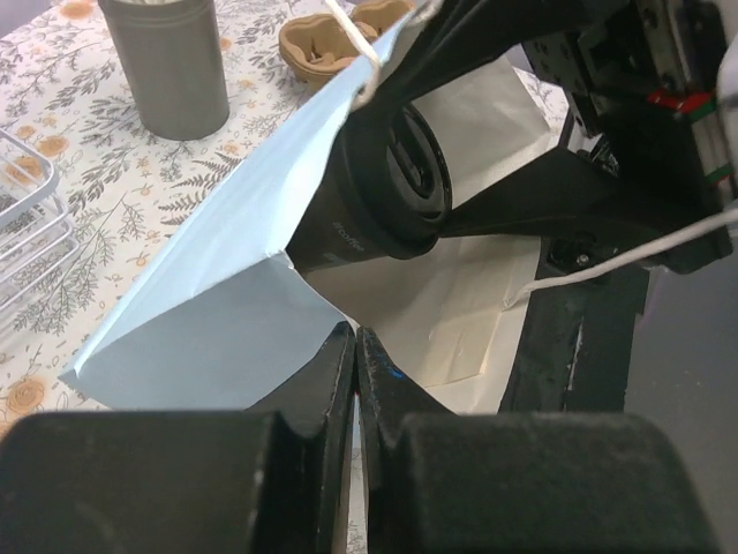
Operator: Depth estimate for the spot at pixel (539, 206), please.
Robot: About 204 mm
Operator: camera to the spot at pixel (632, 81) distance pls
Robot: About 155 mm
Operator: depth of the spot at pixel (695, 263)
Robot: About 158 mm
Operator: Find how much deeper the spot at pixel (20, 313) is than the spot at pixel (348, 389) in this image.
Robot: About 309 mm
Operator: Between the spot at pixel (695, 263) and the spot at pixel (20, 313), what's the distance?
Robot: About 487 mm
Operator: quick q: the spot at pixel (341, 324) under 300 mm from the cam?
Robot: Yes
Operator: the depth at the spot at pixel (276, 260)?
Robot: About 131 mm
